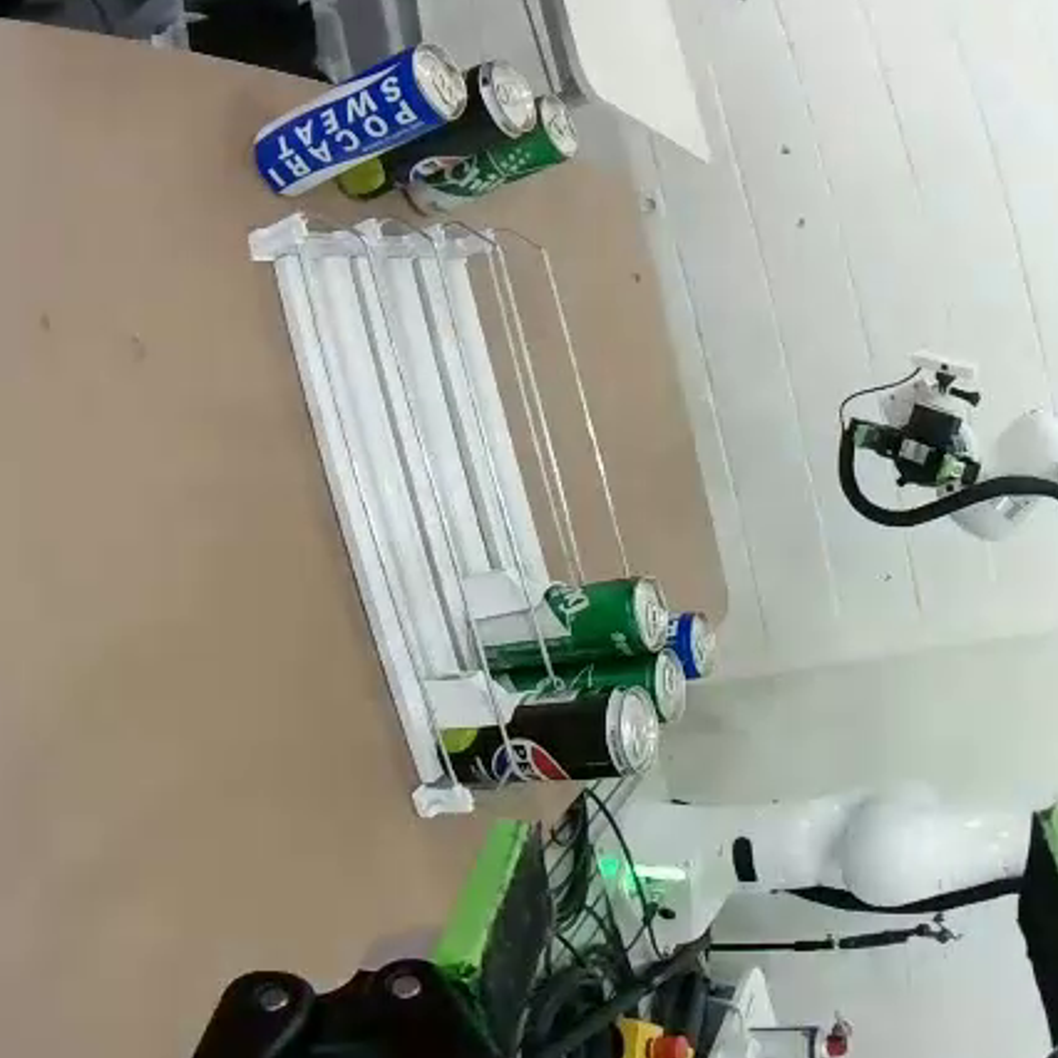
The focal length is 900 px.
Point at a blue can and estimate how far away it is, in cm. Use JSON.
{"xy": [691, 639], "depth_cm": 64.7}
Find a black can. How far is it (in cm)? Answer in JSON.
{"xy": [497, 113], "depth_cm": 50.8}
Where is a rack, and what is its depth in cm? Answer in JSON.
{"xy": [398, 306], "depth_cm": 59.1}
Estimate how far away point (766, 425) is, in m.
2.05
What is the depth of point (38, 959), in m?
0.29
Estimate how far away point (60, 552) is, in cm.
34.1
